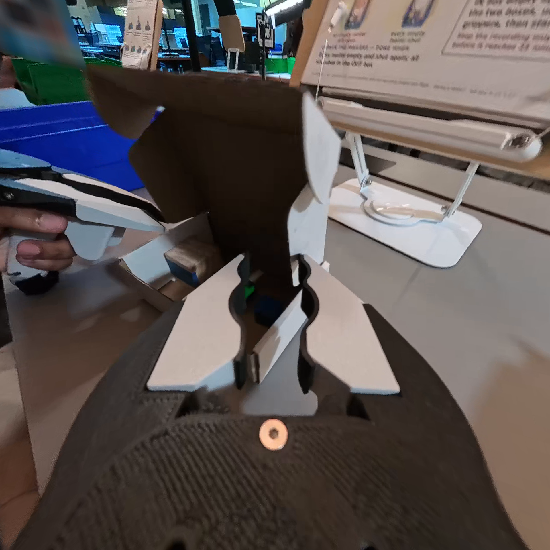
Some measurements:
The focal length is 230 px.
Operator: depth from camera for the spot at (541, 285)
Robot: Approximately 26.4 centimetres
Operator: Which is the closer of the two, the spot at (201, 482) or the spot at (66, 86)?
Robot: The spot at (201, 482)
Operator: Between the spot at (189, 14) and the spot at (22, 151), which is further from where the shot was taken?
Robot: The spot at (189, 14)
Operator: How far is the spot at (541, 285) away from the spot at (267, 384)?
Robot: Approximately 33.0 centimetres
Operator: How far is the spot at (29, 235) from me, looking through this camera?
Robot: Approximately 20.4 centimetres
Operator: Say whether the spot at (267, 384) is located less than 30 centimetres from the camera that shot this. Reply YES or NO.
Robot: YES
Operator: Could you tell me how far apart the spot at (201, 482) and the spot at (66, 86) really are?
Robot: Approximately 110.2 centimetres
